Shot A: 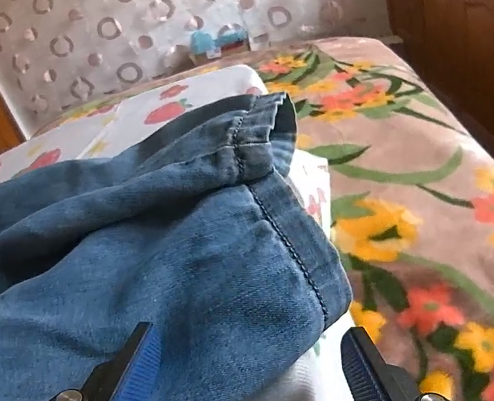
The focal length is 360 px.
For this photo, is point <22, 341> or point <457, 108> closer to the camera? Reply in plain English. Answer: Closer: point <22, 341>
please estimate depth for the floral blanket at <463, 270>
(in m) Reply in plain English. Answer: 0.401m.
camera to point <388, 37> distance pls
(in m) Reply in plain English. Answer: It's roughly 1.851m from the lens.
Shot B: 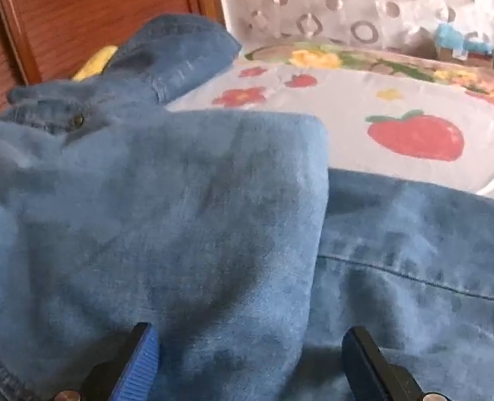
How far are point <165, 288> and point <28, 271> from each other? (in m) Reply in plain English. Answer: Close to 0.072m.
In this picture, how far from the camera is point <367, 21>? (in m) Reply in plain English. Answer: I'd estimate 1.734m.
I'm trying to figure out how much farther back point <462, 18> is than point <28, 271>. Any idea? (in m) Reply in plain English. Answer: The gap is 1.305m.
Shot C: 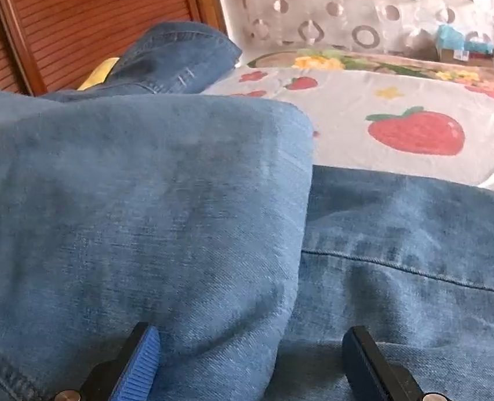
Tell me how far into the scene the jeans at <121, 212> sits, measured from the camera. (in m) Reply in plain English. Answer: 0.140m or so.
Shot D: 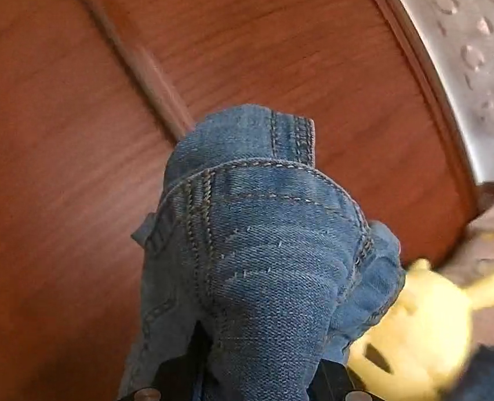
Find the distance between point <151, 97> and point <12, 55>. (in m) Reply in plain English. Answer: It's about 0.298m.
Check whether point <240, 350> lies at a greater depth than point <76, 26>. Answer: No.
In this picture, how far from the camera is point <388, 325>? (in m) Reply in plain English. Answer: I'd say 0.529m.
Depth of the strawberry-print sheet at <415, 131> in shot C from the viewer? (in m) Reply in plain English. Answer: That's 0.247m.
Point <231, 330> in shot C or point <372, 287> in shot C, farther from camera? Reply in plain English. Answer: Point <372, 287> in shot C is farther.
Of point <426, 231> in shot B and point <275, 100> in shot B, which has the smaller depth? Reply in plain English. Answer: Point <426, 231> in shot B is nearer the lens.
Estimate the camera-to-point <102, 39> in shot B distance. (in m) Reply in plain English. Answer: About 0.901m from the camera.
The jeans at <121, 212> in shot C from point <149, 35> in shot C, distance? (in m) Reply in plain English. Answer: Roughly 0.420m.
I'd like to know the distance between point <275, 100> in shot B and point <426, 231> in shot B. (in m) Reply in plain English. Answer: Somewhere around 0.206m.
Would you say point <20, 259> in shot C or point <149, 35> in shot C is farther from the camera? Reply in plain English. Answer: I think point <149, 35> in shot C.
